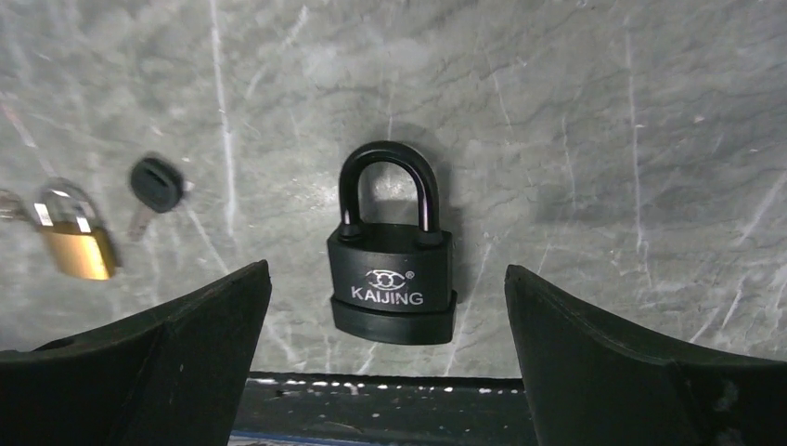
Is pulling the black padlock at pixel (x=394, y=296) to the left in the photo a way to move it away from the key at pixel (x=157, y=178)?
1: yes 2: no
2
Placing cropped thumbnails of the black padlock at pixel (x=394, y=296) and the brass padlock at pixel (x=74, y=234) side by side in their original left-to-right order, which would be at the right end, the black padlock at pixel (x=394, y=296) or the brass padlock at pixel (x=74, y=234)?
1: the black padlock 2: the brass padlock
1
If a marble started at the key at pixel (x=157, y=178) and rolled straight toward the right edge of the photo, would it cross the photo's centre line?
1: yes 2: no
1
